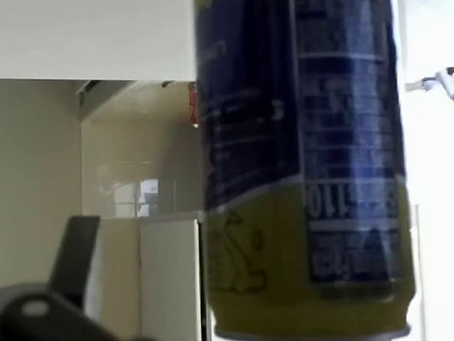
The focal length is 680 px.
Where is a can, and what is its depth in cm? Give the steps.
Position in the image: (301, 90)
Edges: (197, 90), (397, 81)
Size in pixels = √((397 − 197)² + (90 − 81)²) = 200 px
Physical size ≈ 5.3 cm
Depth = focal length × physical size / size in pixels = 680 × 5.3 / 200 = 18.0 cm
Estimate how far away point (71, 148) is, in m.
2.607
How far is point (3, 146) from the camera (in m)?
2.540
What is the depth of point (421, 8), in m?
0.378
